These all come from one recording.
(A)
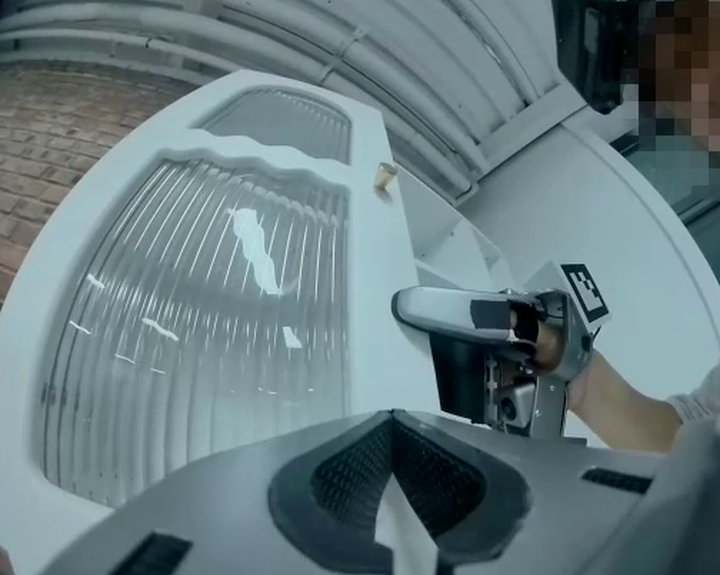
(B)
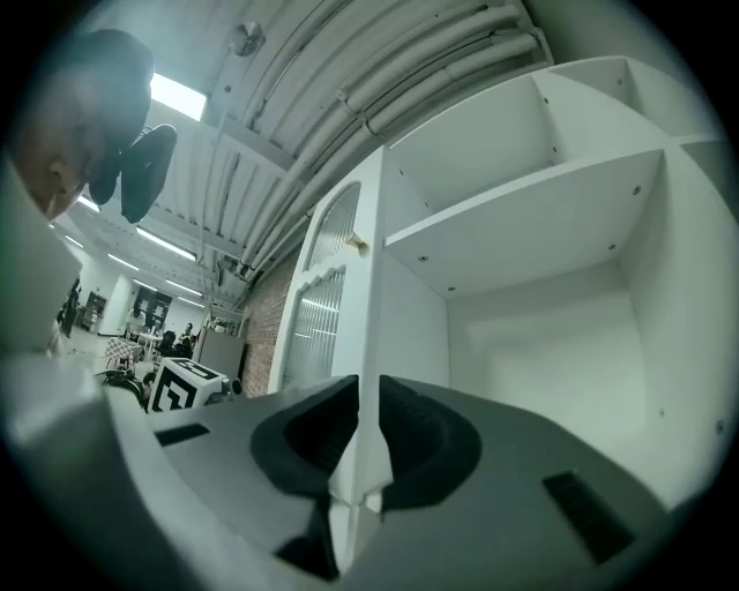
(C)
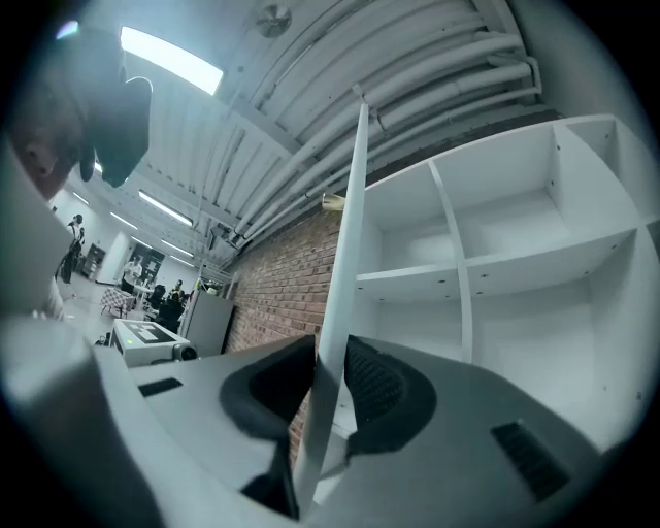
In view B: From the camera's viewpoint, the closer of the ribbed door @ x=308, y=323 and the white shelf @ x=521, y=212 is the white shelf.
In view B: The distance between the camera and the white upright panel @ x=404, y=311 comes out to 24.4 cm.
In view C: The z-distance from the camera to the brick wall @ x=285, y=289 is 115.4 cm.
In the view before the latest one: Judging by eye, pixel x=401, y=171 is 37.9 cm from the camera.
